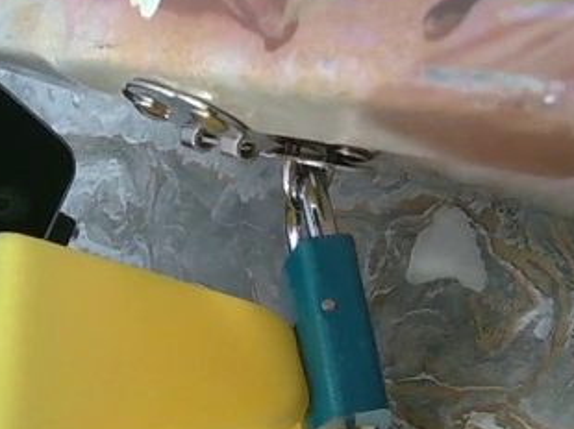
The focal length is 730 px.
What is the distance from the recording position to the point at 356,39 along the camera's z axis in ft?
0.24

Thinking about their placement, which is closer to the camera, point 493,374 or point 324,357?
point 324,357

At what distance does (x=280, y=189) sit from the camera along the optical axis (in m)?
0.20

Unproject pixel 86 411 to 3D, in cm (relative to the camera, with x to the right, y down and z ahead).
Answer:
(-2.1, 2.1, 7.8)

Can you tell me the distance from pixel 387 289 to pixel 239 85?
0.299 ft

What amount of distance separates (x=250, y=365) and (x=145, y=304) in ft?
0.05

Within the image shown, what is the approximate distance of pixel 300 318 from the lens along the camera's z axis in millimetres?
92

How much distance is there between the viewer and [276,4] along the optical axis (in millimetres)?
78

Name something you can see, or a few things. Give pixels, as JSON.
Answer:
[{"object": "pink illustrated box", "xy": [541, 10]}]

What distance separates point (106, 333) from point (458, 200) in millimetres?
91

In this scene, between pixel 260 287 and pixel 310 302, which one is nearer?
pixel 310 302

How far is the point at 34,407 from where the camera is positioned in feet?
0.25

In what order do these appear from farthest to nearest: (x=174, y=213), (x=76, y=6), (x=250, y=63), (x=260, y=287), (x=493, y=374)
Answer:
(x=174, y=213), (x=260, y=287), (x=493, y=374), (x=76, y=6), (x=250, y=63)

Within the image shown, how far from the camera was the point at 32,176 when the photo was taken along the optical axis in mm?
170

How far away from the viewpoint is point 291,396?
0.09 meters

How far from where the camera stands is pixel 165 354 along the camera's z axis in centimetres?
8.5

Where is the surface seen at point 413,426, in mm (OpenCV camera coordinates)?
(27, 45, 149)
